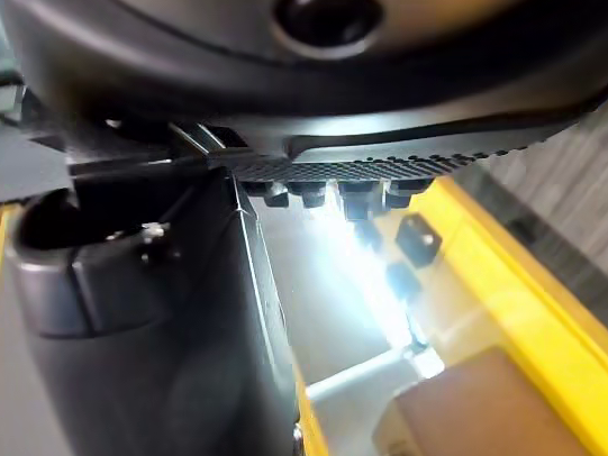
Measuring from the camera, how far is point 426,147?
0.226ft

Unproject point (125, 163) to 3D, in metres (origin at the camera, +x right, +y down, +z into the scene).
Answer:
(-0.032, -0.011, 0.060)

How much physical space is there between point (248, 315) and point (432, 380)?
0.753 m

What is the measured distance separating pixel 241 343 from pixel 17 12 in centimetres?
6.0

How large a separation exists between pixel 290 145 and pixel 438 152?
31 mm

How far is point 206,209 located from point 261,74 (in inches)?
0.92

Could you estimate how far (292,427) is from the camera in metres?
0.087

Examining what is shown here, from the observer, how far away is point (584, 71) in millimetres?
51

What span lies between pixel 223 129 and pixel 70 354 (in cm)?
4.3

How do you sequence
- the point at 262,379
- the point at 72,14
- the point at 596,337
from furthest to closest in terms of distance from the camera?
the point at 596,337, the point at 262,379, the point at 72,14

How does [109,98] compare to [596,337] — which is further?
[596,337]

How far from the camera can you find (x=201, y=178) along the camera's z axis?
0.206ft

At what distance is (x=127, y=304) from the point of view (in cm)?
4.7

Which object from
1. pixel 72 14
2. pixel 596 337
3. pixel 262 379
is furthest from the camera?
pixel 596 337

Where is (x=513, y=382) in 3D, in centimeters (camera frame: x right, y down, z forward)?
(43.9, 32.5, 70.2)

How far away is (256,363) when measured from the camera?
0.068m

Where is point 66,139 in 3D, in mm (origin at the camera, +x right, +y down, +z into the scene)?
(-42, -16, 60)

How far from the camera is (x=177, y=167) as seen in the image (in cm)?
6.1

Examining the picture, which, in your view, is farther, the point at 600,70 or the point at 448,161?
the point at 448,161

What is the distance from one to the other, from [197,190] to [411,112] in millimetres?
38

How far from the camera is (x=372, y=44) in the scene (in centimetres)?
4.8

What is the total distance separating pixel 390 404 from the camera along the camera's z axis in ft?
2.221

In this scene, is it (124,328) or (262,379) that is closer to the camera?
(124,328)
